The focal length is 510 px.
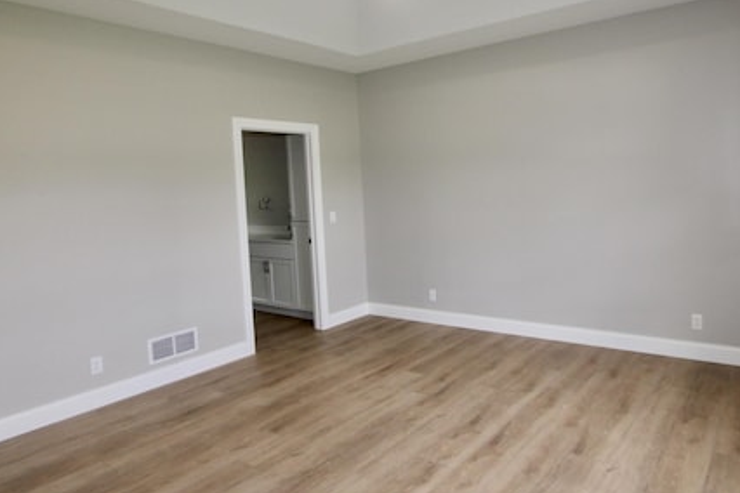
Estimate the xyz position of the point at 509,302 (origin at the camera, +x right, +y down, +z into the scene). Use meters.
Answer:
(1.36, 0.54, 4.78)

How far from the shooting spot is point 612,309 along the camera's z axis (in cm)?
410

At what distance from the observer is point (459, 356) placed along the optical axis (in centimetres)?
433

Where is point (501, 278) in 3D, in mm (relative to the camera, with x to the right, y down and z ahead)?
(1284, 308, 4809)

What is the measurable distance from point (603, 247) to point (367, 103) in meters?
3.01

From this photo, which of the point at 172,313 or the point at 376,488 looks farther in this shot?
the point at 172,313

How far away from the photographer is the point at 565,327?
174 inches

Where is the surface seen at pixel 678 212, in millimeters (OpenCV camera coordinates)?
(2391, -259, 3649)

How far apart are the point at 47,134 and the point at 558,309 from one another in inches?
162

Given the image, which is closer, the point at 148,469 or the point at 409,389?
the point at 148,469

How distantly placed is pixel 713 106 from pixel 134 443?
4507 mm

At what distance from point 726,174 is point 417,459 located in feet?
9.64

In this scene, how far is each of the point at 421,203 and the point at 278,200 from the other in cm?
207

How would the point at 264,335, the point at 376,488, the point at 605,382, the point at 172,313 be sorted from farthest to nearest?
1. the point at 264,335
2. the point at 172,313
3. the point at 605,382
4. the point at 376,488

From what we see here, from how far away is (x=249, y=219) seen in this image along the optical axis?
692cm

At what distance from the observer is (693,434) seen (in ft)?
8.90

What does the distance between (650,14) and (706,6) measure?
0.39 meters

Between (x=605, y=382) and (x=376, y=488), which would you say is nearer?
(x=376, y=488)

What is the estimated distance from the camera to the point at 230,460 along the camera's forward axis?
304 cm

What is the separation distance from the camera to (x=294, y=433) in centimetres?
328

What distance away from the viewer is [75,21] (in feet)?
12.2

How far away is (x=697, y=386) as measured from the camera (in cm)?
328

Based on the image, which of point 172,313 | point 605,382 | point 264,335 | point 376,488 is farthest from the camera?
point 264,335
